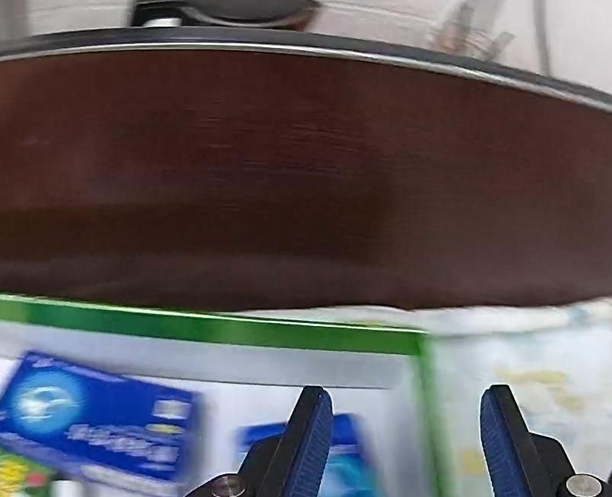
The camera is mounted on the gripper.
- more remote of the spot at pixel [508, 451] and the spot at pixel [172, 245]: the spot at pixel [172, 245]
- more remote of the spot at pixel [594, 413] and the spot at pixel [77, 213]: the spot at pixel [594, 413]
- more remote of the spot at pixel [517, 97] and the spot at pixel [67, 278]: the spot at pixel [67, 278]
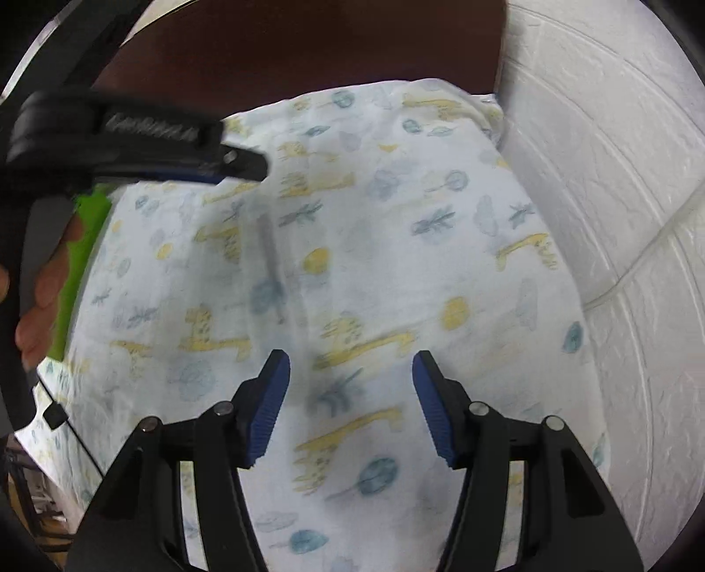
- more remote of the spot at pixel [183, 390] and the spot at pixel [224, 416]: the spot at pixel [183, 390]
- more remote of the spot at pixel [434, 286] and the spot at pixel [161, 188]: the spot at pixel [161, 188]
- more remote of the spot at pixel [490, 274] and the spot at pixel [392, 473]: the spot at pixel [490, 274]
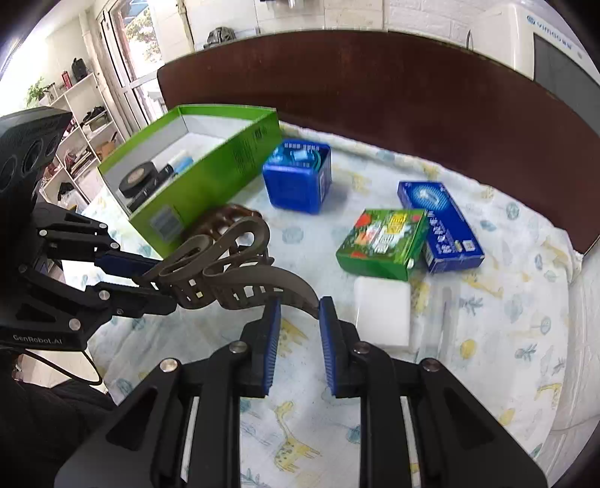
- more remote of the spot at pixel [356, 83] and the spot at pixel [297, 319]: the spot at pixel [356, 83]
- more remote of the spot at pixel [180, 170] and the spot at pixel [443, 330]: the spot at pixel [180, 170]
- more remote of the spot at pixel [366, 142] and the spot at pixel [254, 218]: the spot at pixel [366, 142]
